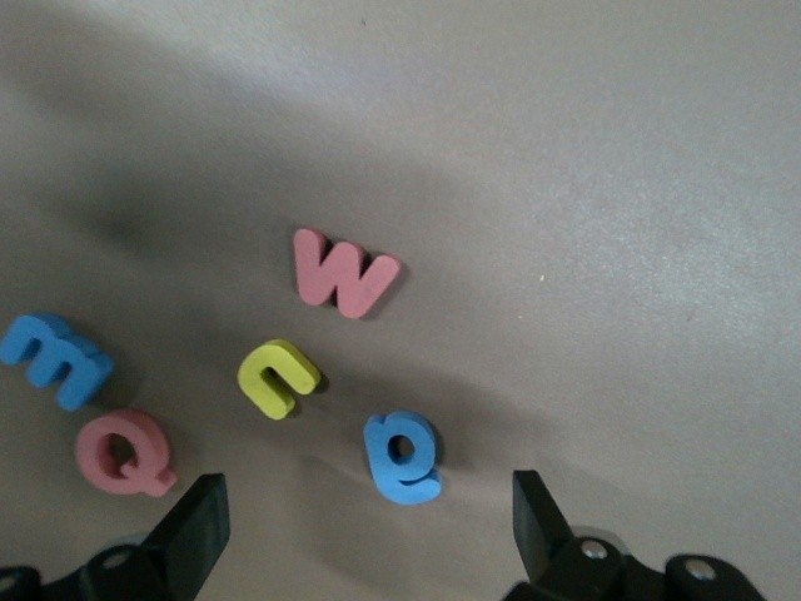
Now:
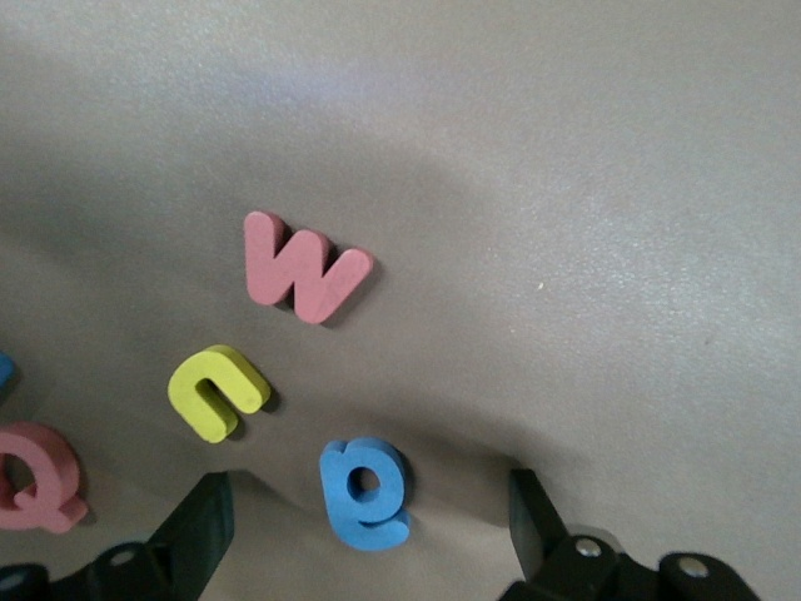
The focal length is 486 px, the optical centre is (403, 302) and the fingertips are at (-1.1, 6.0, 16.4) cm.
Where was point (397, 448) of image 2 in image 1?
[427, 419]
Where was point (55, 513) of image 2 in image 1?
[153, 481]
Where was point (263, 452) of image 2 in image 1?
[317, 425]
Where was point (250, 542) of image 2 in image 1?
[309, 499]
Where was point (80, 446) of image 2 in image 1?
[168, 426]
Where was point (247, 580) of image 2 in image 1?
[308, 533]
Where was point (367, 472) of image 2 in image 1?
[403, 439]
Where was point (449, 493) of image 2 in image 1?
[473, 456]
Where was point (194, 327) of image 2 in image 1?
[256, 325]
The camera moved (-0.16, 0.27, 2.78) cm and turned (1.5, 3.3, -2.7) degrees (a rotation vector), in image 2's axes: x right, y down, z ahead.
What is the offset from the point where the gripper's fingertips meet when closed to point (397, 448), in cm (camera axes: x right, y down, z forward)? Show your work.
In image 1: (427, 419)
Lens distortion: small
Without the rotation = (427, 419) rotated by (-1.5, -3.3, 2.7) degrees = (393, 433)
Shift in y = 433 − 448 = -15 px
Pixels from centre = 433 − 302 = 131 px
Depth = (focal length × move down − pixels from centre × move ahead) / shift = (486 × 0.27 − 131 × 2.78) / (-15) = (131.22 − 364.18) / (-15) = -232.96 / (-15) = 15.5 cm
Right of the camera = (x − centre x) × depth / focal length = (397 − 403) × 15.5 / 486 = -0.2 cm
Down from the camera = (y − centre y) × depth / focal length = (448 − 302) × 15.5 / 486 = 4.7 cm
Offset = (right, down, depth) − fingertips = (-0.2, 4.7, 15.5) − (-1.1, 6.0, 16.4) = (0.9, -1.3, -0.9) cm
Between the fingers? maybe
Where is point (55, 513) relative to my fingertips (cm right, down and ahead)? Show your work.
In image 1: (153, 481)
Lens distortion: small
Without the rotation = (153, 481) rotated by (-1.5, -3.3, 2.7) degrees = (105, 489)
Shift in x = 105 − 55 = 50 px
Pixels from centre = 105 − 403 = -298 px
Depth = (focal length × move right − pixels from centre × move ahead) / shift = (486 × (-0.16) − (-298) × 2.78) / 50 = (-77.76 − (-828.44)) / 50 = 750.68 / 50 = 15.0 cm
Right of the camera ≈ -10.9 cm
Down from the camera ≈ 6.6 cm
Offset = (right, down, depth) − fingertips = (-10.9, 6.6, 15.0) − (-1.1, 6.0, 16.4) = (-9.8, 0.6, -1.4) cm
Between the fingers? no
